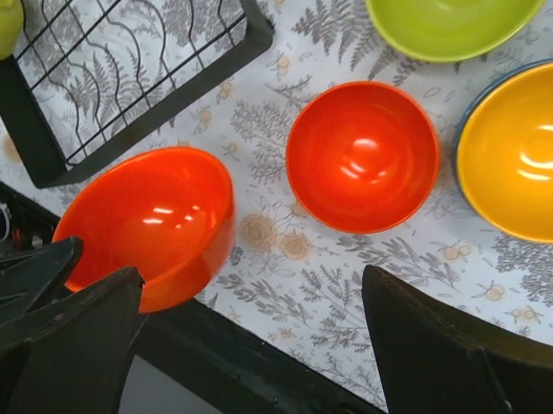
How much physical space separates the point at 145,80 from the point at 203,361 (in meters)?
0.32

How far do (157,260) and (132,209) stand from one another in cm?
4.0

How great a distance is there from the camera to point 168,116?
15.34 inches

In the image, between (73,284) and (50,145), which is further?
(50,145)

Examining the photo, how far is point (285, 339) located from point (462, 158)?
0.25m

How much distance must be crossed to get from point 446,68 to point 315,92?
0.346ft

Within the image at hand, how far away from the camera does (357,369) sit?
40.7 cm

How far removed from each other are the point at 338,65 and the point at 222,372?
35.2cm

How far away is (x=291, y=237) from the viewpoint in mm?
404

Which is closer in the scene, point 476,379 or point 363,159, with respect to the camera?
point 476,379

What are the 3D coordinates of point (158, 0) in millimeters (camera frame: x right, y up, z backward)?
(-116, 204, -405)

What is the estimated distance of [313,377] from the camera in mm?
427

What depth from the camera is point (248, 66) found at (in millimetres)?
385

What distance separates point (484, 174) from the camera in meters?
0.29

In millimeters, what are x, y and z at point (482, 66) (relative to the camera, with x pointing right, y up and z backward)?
(154, 105, -319)

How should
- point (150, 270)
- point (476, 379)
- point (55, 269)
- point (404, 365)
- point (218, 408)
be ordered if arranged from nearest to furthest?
point (476, 379) < point (404, 365) < point (55, 269) < point (150, 270) < point (218, 408)

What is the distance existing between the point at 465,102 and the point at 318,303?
0.22 m

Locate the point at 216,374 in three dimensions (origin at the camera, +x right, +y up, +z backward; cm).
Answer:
(-7.0, -19.7, -47.4)

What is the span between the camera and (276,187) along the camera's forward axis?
399 mm

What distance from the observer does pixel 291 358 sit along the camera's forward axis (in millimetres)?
432

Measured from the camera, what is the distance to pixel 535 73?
10.10 inches

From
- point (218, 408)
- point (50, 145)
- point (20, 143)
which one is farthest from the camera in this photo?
point (218, 408)
